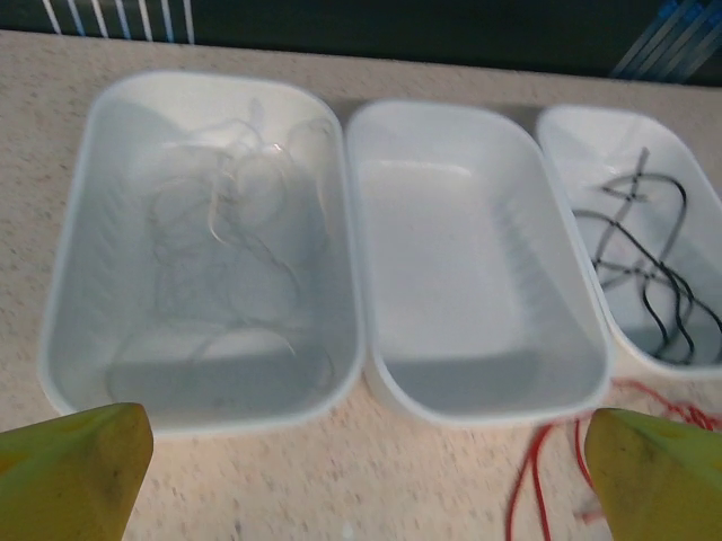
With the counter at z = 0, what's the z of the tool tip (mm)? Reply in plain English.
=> The tool tip's height over the counter is 200 millimetres.
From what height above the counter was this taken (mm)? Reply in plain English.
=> The lens's height over the counter is 296 millimetres.
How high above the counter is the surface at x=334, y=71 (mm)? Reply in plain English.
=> Measured up from the counter, the surface at x=334, y=71 is at 0 millimetres.
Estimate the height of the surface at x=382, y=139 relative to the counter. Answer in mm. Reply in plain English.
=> Relative to the counter, the height of the surface at x=382, y=139 is 33 millimetres.
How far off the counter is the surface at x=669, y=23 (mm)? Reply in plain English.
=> The surface at x=669, y=23 is 69 millimetres above the counter.
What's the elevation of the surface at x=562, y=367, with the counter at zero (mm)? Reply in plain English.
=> The surface at x=562, y=367 is 31 millimetres above the counter.
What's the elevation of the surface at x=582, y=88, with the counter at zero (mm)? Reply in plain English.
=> Relative to the counter, the height of the surface at x=582, y=88 is 0 millimetres.
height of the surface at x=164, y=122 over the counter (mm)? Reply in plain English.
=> Relative to the counter, the height of the surface at x=164, y=122 is 28 millimetres.
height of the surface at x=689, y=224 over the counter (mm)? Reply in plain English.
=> Measured up from the counter, the surface at x=689, y=224 is at 38 millimetres.
